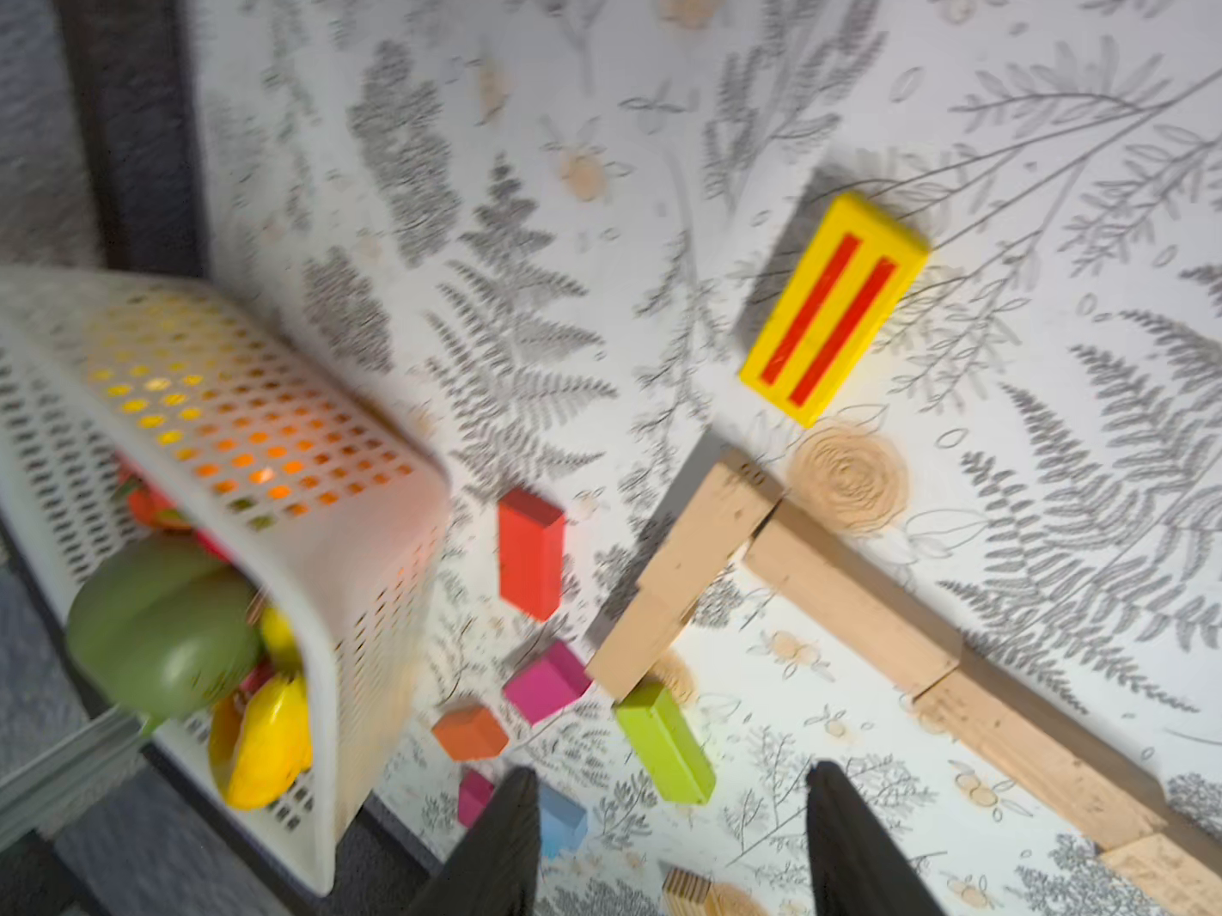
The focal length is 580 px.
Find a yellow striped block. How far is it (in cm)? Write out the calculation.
Position in the image: (833, 307)
Opposite edges: (787, 282), (875, 338)
Size in pixels = sqrt((875 - 787)**2 + (338 - 282)**2) = 104 px
Actual size ~ 2.8 cm
Depth = focal length * actual size / size in pixels = 580 * 2.8 / 104 = 15.6 cm
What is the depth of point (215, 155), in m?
0.283
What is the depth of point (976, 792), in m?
0.228
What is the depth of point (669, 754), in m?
0.289
